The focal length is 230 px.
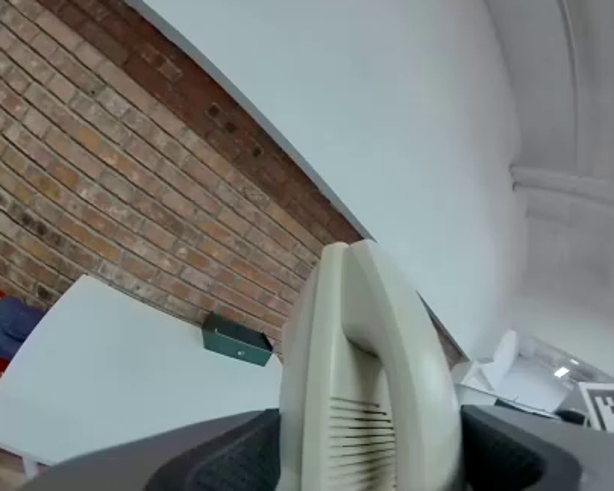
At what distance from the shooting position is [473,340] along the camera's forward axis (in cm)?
195.6

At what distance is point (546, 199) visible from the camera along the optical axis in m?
1.575

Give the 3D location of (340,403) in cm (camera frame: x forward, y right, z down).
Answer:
(6.4, 0.9, 5.2)

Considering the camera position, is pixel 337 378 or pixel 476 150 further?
pixel 476 150

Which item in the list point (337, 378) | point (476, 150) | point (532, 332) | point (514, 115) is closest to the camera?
point (337, 378)

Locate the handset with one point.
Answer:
(370, 441)

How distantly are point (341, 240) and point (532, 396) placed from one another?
6160 mm

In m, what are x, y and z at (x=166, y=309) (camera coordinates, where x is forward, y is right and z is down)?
(0.780, -0.511, 0.204)

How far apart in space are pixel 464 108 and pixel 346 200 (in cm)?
94.2

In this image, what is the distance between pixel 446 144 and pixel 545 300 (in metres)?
2.806

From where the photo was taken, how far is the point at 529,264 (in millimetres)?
2346

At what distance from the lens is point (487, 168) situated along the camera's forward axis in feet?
4.165

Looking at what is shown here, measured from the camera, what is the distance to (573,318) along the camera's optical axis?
4.942ft

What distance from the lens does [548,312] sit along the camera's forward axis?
180.7cm

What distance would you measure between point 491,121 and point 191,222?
70.53 inches

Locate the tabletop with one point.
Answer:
(117, 365)

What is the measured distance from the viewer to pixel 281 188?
891 mm

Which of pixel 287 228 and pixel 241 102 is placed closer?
pixel 241 102

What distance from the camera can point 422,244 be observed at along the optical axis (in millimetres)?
1104
